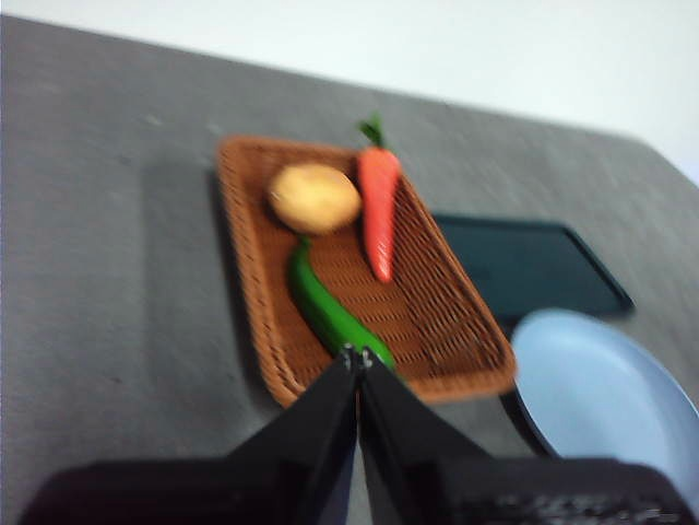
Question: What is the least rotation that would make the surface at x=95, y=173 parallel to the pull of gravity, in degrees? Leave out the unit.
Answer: 90

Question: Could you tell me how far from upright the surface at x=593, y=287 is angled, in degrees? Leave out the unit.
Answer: 88

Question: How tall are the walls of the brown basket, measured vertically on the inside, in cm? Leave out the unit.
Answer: 5.0

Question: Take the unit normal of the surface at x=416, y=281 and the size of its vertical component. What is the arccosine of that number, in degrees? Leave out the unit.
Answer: 60

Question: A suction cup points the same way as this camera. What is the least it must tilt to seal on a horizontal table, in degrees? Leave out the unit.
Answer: 50

